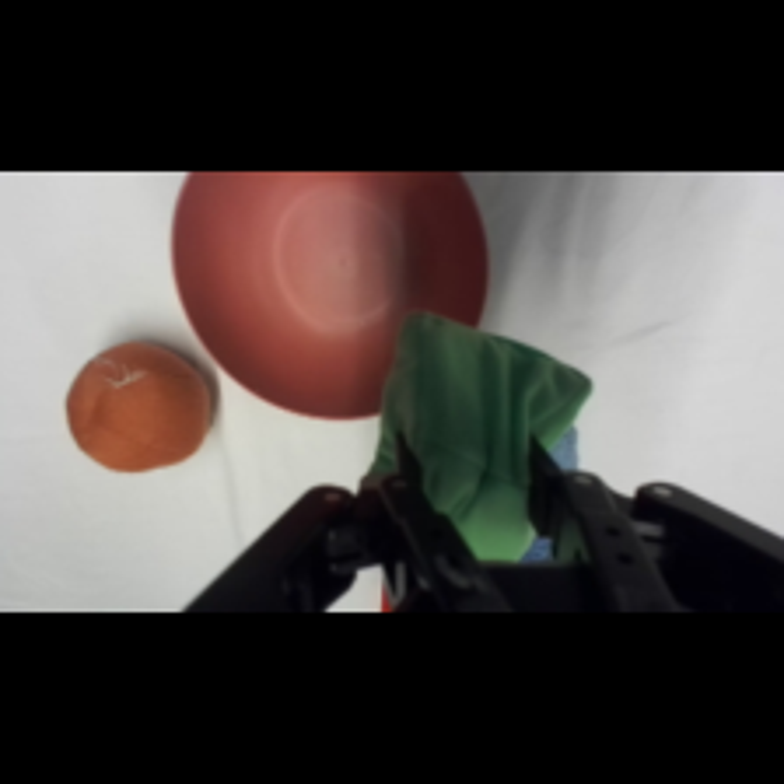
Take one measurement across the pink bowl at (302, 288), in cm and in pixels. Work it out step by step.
Real span ~ 17.4 cm
Edge pixels: (183, 295), (484, 295)
Span in pixels = 484 - 183 = 301 px
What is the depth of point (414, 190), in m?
0.250
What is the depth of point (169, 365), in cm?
28.6
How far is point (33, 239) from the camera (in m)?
0.293
